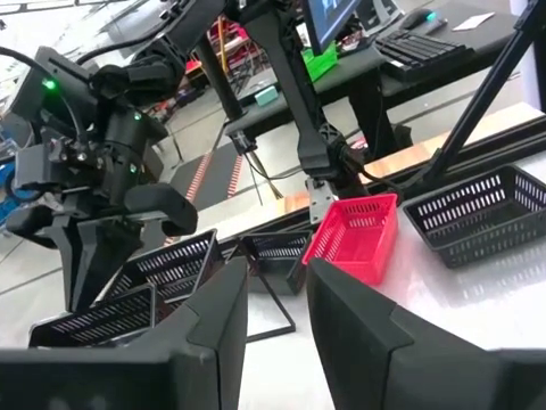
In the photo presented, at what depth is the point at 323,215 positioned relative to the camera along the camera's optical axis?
2.383 ft

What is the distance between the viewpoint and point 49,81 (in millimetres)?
313

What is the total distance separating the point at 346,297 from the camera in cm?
7.9

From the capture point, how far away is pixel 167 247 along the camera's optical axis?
0.480m

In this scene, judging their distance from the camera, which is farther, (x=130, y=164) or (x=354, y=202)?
(x=354, y=202)

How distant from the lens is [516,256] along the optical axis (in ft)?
1.681

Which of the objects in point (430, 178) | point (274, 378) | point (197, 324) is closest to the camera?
point (197, 324)

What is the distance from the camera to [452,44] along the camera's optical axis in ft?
3.173

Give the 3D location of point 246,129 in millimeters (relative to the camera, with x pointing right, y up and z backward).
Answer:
(-81, 223, -1087)

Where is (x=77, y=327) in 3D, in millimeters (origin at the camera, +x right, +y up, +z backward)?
(-213, -133, -382)

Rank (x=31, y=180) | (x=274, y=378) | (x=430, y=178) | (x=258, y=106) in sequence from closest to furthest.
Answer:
(x=31, y=180), (x=274, y=378), (x=430, y=178), (x=258, y=106)

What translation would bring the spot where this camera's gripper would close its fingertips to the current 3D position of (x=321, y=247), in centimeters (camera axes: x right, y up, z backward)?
(8.0, -5.3, -53.2)

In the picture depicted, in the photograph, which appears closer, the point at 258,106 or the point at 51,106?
the point at 51,106

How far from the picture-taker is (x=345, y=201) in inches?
27.48

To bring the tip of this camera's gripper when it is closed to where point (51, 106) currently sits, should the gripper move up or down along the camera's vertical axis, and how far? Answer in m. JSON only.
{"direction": "up", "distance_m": 0.109}

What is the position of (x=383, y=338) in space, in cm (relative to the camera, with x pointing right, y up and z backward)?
(1.8, -2.2, -6.2)

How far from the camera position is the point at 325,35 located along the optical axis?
78.4 centimetres

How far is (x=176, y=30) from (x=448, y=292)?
48.1 cm

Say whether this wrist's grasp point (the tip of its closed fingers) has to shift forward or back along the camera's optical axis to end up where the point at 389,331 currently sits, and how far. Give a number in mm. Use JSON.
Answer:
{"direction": "back", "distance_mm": 45}

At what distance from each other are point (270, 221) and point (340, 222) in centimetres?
17.9

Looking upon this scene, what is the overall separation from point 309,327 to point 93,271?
350 mm

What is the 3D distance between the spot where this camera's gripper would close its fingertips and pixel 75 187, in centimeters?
25.3

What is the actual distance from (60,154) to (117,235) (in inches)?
3.25

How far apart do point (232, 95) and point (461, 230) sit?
700mm

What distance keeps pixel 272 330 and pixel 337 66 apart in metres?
0.831

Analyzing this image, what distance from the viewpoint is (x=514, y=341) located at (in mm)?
425

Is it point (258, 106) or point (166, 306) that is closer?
point (166, 306)
